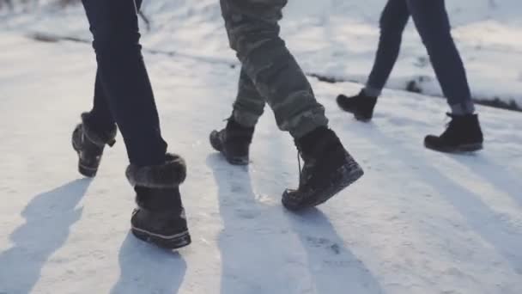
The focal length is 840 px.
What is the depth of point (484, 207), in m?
3.241
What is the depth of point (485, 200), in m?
3.310
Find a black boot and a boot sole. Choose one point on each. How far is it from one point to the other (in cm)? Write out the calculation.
Black boot: pixel (160, 204), depth ≈ 270.0 cm
Boot sole: pixel (330, 190), depth ≈ 290.3 cm
Gap in the image plane ≈ 56.4 cm
Depth gap = 290.3 − 270.0 = 20.3 cm
Distance = √(gap in the image plane² + depth gap²) = √(56.4² + 20.3²) = 59.9 cm
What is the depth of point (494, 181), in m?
3.532
